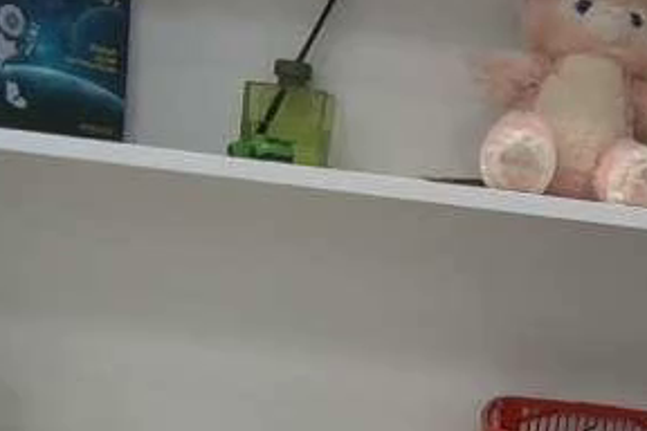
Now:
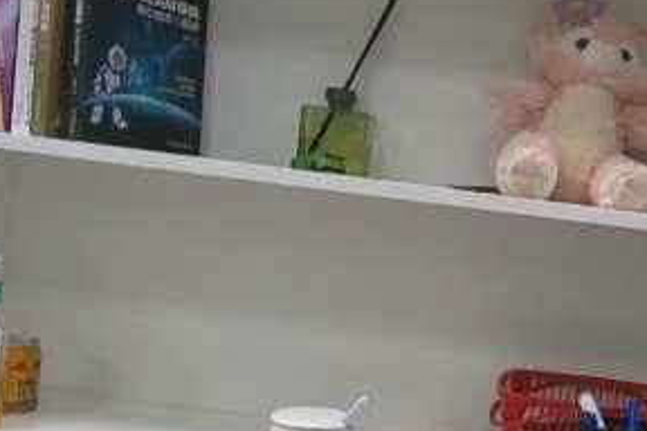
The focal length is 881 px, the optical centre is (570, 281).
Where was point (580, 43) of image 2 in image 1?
[582, 5]
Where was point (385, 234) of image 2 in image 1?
[348, 236]
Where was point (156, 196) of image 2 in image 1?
[72, 191]
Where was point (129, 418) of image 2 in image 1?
out of view
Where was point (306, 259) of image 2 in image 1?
[253, 266]
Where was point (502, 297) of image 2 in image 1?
[487, 311]
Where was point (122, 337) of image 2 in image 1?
[33, 360]
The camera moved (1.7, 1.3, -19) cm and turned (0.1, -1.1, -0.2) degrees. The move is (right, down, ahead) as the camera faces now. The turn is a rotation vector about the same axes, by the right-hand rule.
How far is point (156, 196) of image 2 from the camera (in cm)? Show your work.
Same point in image 1: (72, 191)
Lens distortion: small
With the camera's turn undone = (72, 191) rotated by (-0.1, 1.1, 0.2) degrees = (94, 192)
Shift in x = 94 − 156 = -62 px
Pixels from centre = 94 − 570 = -476 px
Depth = (focal length × move right − pixels from centre × move ahead) ÷ shift = (881 × 1.7 − (-476) × (-19)) ÷ (-62) = (1497.7 − 9044) ÷ (-62) = -7546.3 ÷ (-62) = 121.7 cm
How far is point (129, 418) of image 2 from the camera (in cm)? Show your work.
Same point in image 1: out of view, so can't triangulate
Estimated depth ≈ 113.1 cm
